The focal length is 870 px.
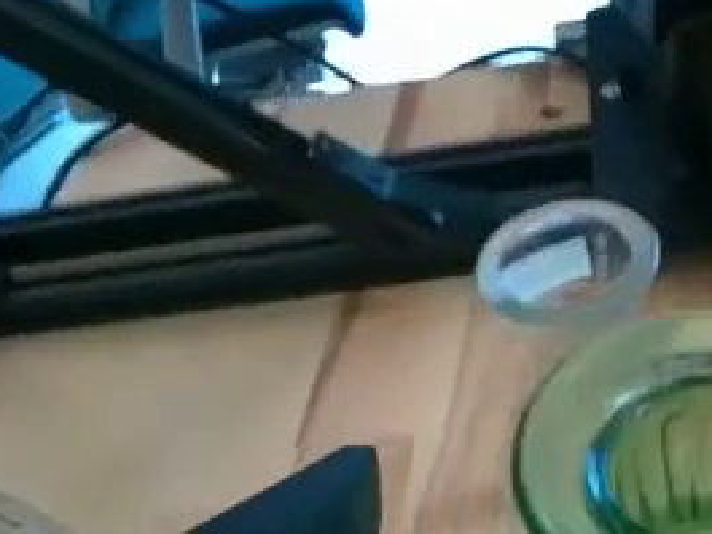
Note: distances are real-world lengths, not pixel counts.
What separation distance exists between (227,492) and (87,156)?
308mm

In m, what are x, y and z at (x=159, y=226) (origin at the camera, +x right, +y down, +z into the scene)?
(-0.087, -0.018, 0.436)

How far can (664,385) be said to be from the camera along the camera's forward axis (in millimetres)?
103

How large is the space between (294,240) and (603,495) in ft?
0.993

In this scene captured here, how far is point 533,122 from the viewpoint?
43.9 cm

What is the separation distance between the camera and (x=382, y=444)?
302 millimetres

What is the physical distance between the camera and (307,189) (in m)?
0.351

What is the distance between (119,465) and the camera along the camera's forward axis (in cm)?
33.8

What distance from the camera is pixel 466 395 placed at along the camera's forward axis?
0.307m

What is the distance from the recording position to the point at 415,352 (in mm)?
333

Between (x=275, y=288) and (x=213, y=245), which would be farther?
(x=213, y=245)

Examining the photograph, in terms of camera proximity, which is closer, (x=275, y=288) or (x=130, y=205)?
(x=275, y=288)

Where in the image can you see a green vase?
[707,470]

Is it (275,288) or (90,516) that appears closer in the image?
(90,516)

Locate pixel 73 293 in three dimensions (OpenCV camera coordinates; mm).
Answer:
(-118, 13, 417)

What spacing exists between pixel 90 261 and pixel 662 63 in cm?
27.3

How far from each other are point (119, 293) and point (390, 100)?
185mm

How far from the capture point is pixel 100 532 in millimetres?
315
